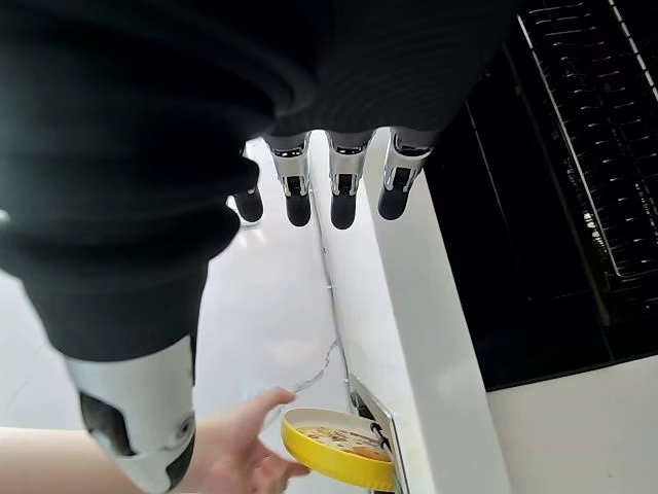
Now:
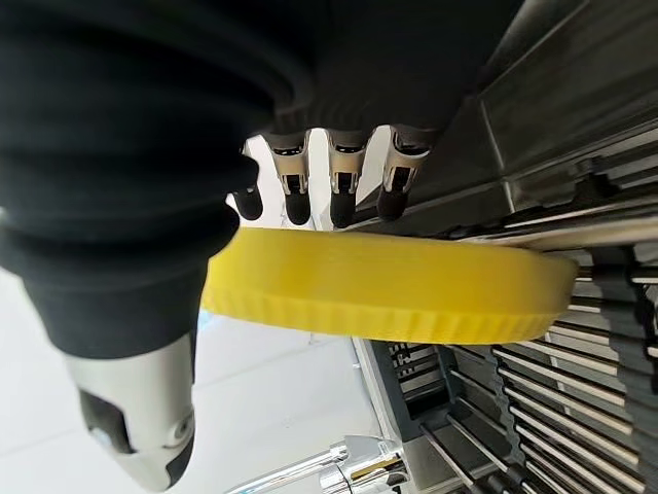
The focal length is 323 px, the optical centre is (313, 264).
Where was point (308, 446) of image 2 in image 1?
out of view
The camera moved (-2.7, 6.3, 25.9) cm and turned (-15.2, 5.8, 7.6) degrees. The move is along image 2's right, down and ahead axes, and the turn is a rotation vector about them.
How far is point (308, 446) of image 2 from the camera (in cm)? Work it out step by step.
In image 1: out of view, so can't triangulate
Depth ≈ 57.9 cm
